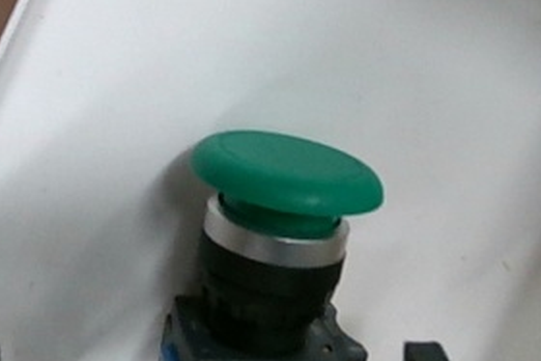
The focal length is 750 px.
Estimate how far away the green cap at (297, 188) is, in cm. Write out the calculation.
Physical span: about 3.5 cm
Edge pixels: (193, 168), (379, 205)
Apparent span = sqrt((379 - 193)^2 + (205 - 168)^2) = 190 px
Depth = focal length * physical span / apparent span = 750 * 3.5 / 190 = 13.8 cm
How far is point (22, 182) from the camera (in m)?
0.149
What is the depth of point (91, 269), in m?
0.158
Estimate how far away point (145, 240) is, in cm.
16.0
